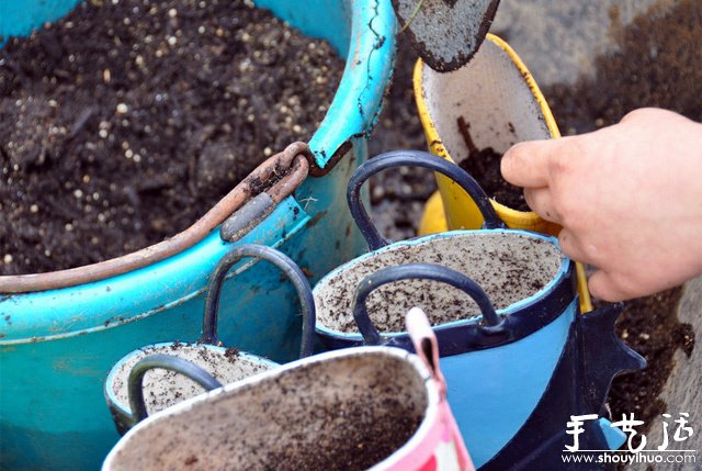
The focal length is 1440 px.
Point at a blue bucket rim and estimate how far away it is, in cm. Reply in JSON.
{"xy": [455, 323], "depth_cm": 63.3}
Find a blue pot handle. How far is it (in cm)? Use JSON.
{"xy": [414, 163], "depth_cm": 67.0}
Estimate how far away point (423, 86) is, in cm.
77.2
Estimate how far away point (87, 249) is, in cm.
82.8
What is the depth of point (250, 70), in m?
0.902
